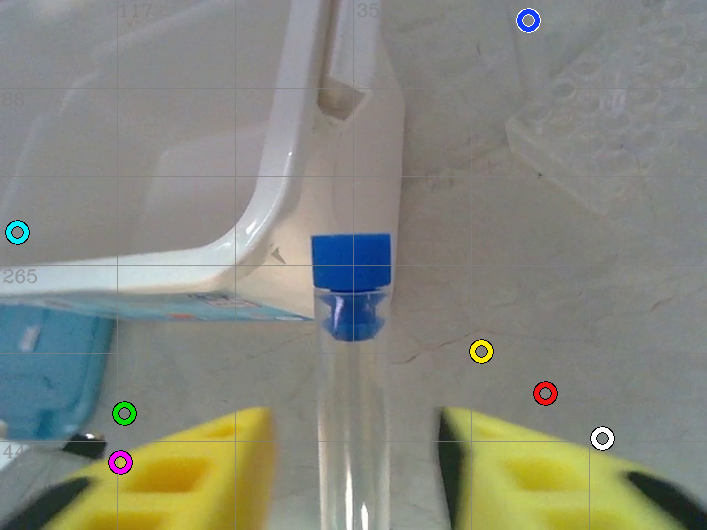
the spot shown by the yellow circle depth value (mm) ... 261
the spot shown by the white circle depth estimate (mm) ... 221
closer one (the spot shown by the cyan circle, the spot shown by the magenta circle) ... spot shown by the magenta circle
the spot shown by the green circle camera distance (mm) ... 369
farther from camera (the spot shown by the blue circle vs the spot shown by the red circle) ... spot shown by the blue circle
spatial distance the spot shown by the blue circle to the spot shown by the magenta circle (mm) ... 376
